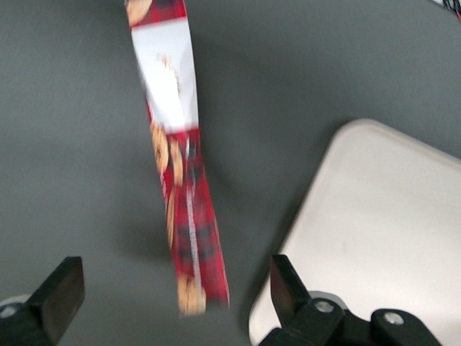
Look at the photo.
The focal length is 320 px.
**The tray seen at (381, 232): how far in front of the fingers, along the direction the hand points? Report lengths in mm.**
169 mm

**Quick one: lateral offset from the jaws to the tray seen at (381, 232)? Report lengths in mm.**
209 mm right

